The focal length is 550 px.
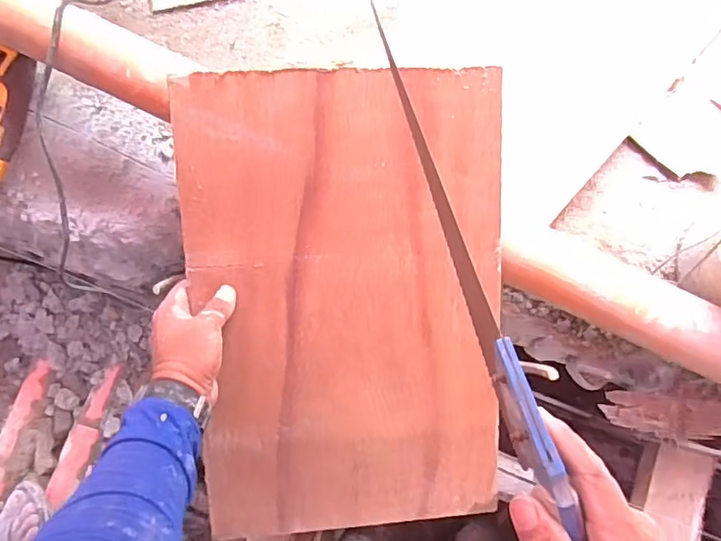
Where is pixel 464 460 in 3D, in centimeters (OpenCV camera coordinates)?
(11.9, 21.6, 63.1)

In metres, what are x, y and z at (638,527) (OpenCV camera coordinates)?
(0.151, 0.139, 0.299)

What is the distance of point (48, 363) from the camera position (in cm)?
110.7

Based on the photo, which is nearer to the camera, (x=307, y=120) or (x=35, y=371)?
(x=307, y=120)

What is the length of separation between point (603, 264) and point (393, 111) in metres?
0.33

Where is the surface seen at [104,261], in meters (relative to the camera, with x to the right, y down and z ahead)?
(-0.395, -0.015, 0.863)

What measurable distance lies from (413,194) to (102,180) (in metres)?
0.51

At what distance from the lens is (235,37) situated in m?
0.84

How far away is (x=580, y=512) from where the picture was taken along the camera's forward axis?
1.040 ft

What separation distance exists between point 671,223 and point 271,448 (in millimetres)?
598

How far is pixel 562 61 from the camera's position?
769 mm

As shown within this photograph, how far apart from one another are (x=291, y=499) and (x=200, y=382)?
0.660 ft

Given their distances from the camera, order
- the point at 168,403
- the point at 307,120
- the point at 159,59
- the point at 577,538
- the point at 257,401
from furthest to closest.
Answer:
the point at 159,59
the point at 257,401
the point at 307,120
the point at 168,403
the point at 577,538

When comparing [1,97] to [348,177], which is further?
[1,97]

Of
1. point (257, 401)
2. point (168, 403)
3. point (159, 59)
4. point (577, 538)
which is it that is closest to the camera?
point (577, 538)

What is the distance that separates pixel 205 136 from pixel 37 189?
1.457 ft

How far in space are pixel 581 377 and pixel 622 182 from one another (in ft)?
0.98

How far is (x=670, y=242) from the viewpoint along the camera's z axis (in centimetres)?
74.1

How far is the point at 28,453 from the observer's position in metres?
1.08

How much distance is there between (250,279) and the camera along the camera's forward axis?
1.870 ft

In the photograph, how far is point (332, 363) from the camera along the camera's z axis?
60.0 cm

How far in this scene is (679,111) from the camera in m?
0.76

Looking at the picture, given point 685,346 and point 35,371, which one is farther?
point 35,371
